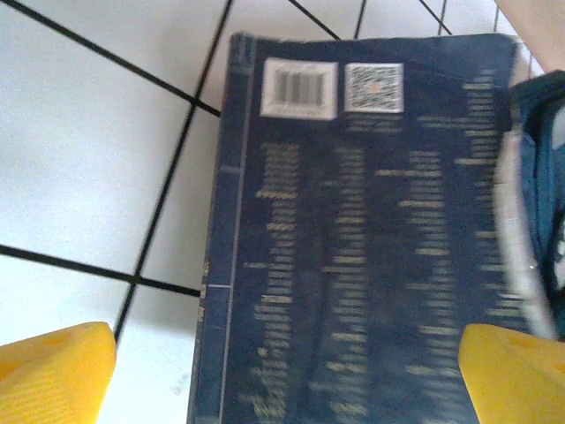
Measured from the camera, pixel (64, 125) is 6.1 inches away.
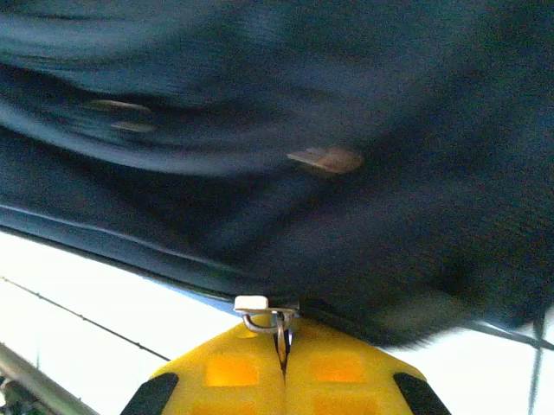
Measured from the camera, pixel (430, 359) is 7.5 inches away.
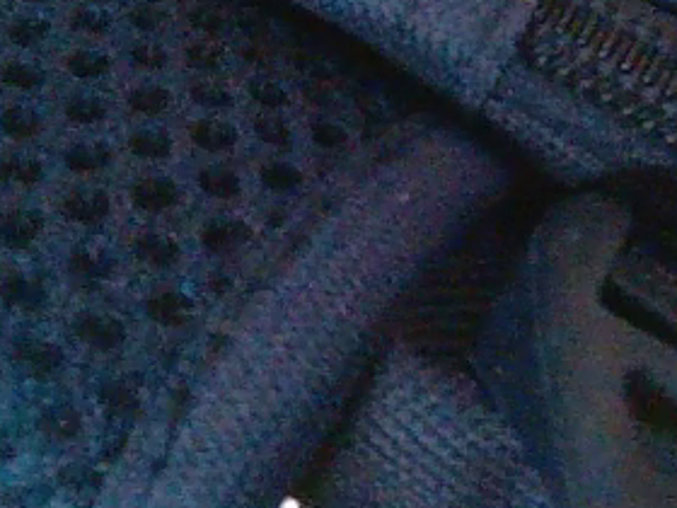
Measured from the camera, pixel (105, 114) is 2.2 inches away.
